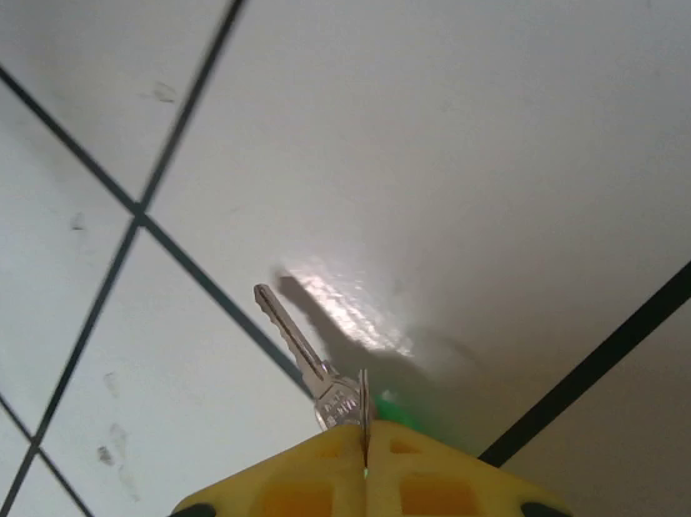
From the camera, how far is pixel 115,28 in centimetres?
approximately 12.2 cm
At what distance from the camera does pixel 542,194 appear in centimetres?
approximately 8.3 cm
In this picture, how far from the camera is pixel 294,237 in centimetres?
approximately 10.7 cm
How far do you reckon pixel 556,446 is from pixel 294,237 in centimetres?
approximately 6.6 cm
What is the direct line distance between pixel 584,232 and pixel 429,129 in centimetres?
approximately 3.2 cm
